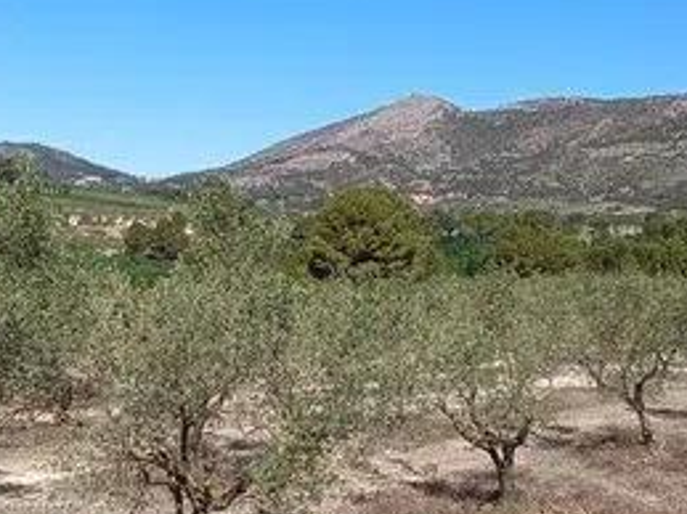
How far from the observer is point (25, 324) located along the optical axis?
102 ft

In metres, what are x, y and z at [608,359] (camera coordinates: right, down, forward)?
(8.40, 3.25, 32.02)

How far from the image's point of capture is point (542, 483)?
26.7 meters

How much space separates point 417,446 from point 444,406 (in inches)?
345

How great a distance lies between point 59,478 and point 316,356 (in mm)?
13592

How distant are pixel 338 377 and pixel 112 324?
4.09 meters

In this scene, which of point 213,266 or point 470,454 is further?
point 470,454

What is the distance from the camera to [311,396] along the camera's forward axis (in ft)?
58.1

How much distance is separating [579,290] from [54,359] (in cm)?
1965

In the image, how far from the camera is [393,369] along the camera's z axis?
73.4 ft

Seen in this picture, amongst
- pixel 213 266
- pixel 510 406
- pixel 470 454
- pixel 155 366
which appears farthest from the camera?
pixel 470 454

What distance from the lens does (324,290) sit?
26.8m

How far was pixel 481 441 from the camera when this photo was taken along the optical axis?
25238 mm

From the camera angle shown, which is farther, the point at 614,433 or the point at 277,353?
the point at 614,433

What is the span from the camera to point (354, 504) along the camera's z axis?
2499cm

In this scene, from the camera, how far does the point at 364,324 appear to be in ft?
79.8

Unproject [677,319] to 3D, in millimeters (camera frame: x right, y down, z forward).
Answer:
(10629, 2002, 32104)

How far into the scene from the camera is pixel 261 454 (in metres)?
16.9

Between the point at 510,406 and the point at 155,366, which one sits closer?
the point at 155,366

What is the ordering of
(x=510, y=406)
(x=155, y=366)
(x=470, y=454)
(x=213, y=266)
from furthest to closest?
(x=470, y=454), (x=510, y=406), (x=213, y=266), (x=155, y=366)

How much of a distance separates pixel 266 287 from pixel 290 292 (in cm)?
53

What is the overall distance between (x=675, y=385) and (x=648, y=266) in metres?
33.1

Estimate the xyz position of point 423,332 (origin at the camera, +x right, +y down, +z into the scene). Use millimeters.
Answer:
(2056, 1959, 26171)
